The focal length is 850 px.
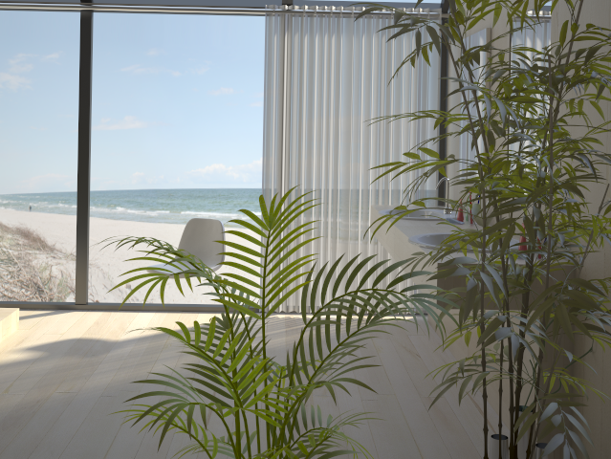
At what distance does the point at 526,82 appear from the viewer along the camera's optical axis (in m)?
1.95

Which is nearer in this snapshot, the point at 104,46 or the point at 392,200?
the point at 392,200

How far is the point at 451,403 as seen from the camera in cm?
411

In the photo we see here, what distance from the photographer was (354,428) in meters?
3.74

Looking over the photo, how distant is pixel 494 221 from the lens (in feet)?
14.8

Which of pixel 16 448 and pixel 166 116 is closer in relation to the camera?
pixel 16 448

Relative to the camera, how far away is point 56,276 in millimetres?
15732

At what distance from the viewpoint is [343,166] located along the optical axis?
5732 mm

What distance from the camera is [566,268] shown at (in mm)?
3289

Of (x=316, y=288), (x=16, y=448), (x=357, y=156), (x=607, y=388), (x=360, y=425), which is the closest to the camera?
(x=316, y=288)

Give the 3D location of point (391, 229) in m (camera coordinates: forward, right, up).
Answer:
(4.61, 0.46, 0.00)

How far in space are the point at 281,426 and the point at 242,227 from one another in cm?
1413

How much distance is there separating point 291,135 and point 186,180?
10585mm

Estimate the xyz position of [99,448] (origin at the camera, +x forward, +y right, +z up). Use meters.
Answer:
(3.46, -0.81, -0.86)

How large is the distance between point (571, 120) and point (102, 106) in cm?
1331

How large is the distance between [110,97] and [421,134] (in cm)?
1096

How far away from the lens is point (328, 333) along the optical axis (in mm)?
2205

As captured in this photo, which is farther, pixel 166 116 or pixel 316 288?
pixel 166 116

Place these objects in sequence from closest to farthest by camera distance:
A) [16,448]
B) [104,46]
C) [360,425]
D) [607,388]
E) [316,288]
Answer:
[316,288] → [607,388] → [16,448] → [360,425] → [104,46]

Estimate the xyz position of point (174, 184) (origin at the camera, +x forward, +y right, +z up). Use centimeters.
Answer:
(1601, -248, 86)

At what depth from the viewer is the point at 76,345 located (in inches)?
196

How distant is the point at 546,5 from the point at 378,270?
8.50ft

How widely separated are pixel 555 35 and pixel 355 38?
2311 millimetres
